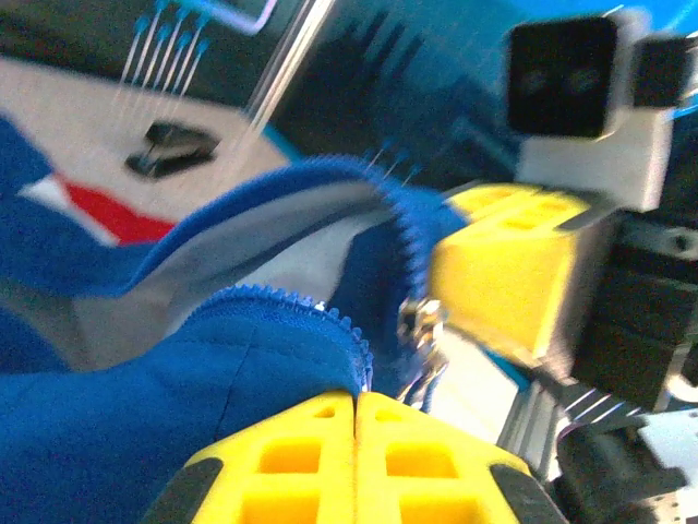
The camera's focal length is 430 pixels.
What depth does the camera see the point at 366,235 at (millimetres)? about 122 millimetres
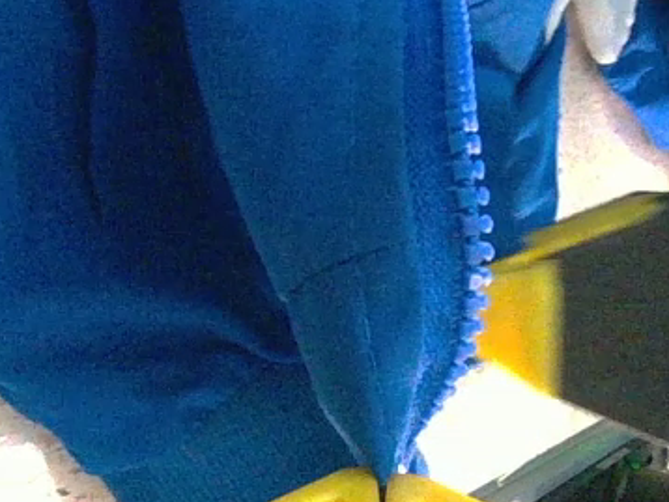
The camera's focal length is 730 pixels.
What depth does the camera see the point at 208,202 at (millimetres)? about 191 millimetres
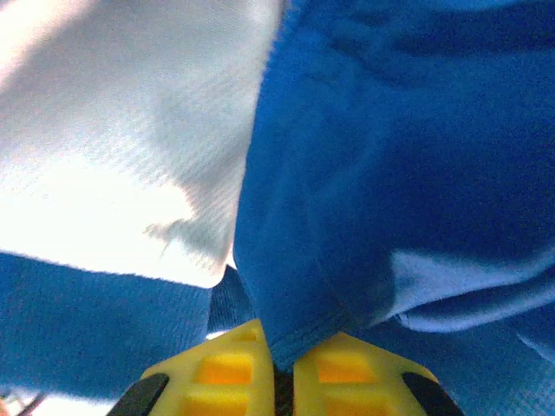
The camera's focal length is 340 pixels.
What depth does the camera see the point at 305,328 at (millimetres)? about 73 millimetres
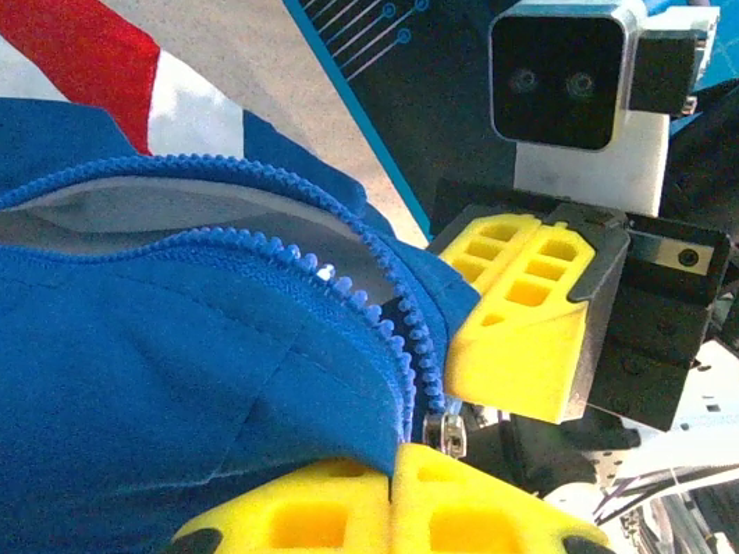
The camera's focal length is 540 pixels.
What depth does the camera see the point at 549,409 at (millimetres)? about 138 millimetres
